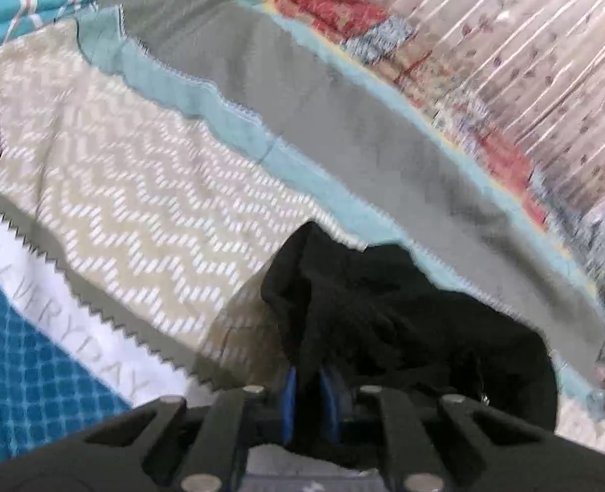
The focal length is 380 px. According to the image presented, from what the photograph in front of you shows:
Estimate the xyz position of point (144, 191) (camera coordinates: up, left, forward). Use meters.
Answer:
(0.052, 0.142, 0.319)

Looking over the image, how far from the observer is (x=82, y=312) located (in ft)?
0.693

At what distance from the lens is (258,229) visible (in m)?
0.365

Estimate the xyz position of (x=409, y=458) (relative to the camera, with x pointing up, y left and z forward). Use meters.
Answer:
(-0.041, -0.021, 0.062)

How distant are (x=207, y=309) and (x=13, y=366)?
0.486 ft

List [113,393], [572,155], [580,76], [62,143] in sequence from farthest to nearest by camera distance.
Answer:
[572,155]
[580,76]
[62,143]
[113,393]

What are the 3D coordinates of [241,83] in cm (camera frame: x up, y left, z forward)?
(24.6, 9.2, 52.7)

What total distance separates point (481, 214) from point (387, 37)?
1.796ft

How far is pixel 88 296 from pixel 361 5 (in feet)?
3.292

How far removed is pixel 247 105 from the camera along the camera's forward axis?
51.6 centimetres

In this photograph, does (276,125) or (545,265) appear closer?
(276,125)

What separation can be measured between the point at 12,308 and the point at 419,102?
0.843 m

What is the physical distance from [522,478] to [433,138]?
26.82 inches

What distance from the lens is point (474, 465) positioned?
0.201ft

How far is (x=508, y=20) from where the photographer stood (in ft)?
3.196

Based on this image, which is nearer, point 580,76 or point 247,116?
point 247,116

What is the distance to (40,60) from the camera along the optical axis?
14.09 inches

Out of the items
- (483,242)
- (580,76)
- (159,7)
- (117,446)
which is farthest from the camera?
(580,76)

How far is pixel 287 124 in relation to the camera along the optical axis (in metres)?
0.542

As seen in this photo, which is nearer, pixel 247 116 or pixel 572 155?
pixel 247 116

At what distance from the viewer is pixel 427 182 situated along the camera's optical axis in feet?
2.109

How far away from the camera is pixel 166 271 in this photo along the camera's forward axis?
0.273 meters

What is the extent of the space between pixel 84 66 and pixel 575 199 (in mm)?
1691
